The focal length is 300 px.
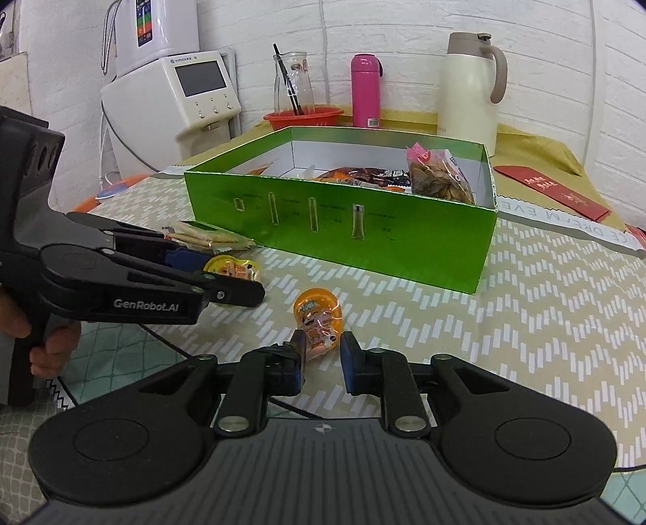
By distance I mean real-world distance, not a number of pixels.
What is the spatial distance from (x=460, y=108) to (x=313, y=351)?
554mm

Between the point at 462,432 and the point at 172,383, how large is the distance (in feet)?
0.241

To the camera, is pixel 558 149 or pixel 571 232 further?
pixel 558 149

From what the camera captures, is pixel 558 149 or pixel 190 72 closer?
pixel 558 149

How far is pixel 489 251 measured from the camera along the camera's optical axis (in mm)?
248

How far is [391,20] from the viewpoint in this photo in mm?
521

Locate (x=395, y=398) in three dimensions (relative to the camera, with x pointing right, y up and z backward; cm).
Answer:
(1.7, -3.2, -6.5)

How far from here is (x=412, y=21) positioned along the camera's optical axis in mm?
502

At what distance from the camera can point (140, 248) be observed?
17.9 cm

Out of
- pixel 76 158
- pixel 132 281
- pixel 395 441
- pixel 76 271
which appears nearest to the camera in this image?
pixel 395 441

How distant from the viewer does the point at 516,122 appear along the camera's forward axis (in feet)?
1.748

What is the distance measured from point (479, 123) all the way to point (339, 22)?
425 mm

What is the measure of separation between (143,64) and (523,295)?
3.212 feet

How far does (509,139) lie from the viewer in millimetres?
545

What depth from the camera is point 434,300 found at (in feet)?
0.668

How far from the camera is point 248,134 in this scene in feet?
2.449

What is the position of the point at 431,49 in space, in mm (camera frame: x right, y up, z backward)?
(247, 486, -527)

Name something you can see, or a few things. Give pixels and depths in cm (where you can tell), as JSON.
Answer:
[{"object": "box", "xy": [343, 238], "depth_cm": 22.9}, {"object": "orange jelly cup", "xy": [319, 319], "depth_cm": 15.3}, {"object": "pink tag", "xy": [418, 153], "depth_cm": 23.3}, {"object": "glass carafe", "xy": [293, 85]}]
